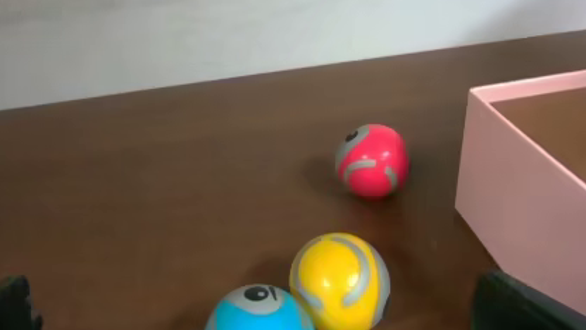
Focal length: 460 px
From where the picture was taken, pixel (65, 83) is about 59 centimetres away.
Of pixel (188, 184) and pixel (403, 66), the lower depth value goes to pixel (188, 184).
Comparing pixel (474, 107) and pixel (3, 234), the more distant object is pixel (3, 234).
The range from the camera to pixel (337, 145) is 46 centimetres.
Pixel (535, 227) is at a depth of 27 centimetres.
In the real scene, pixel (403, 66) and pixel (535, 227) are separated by 36 centimetres, point to point.
